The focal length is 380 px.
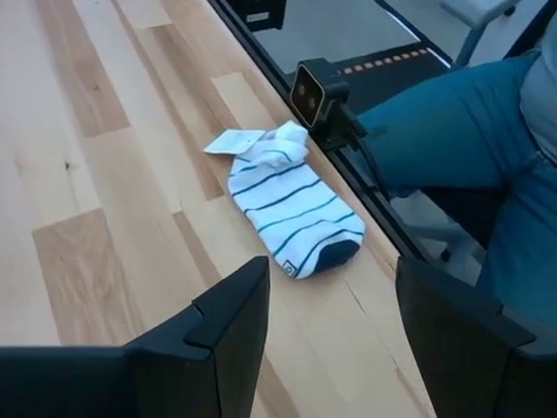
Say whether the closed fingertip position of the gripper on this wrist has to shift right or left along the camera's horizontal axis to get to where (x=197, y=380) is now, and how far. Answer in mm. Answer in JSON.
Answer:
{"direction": "left", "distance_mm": 27}

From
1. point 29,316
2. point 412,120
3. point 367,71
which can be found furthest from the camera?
point 367,71

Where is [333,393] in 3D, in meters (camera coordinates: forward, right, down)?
(0.220, 0.033, 0.109)

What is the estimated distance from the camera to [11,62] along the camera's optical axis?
347mm

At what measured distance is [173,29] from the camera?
404 millimetres

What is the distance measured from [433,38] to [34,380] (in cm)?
230.7

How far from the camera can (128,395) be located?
37 millimetres

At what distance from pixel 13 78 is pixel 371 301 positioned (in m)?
0.35

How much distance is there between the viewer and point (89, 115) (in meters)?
0.32

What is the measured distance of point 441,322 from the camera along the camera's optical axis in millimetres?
75

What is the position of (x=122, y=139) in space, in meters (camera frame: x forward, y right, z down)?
(0.312, -0.127, -0.056)

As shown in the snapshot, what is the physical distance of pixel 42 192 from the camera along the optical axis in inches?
10.89

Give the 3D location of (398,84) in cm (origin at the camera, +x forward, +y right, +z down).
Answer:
(170.7, 55.6, -57.6)

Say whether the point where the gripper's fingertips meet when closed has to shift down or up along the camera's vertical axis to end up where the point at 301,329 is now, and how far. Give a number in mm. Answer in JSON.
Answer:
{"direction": "down", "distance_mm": 57}

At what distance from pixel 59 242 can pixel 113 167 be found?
0.227 feet

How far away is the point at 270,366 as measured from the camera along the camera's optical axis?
225 millimetres

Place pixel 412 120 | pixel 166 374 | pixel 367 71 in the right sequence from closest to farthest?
pixel 166 374
pixel 412 120
pixel 367 71

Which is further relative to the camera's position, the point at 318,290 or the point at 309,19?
the point at 309,19

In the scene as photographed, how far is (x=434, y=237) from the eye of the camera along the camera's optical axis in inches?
42.36

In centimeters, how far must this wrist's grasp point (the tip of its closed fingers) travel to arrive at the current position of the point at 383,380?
15.4

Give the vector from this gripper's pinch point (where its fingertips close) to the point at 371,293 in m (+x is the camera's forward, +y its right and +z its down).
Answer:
(0.150, 0.050, 0.039)

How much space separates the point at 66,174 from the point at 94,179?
2.1cm

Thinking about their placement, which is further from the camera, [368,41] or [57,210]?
[368,41]

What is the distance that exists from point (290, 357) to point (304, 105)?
0.21 metres

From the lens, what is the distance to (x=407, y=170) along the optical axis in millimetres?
752

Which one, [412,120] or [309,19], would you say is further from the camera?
[309,19]

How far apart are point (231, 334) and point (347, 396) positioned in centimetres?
18.0
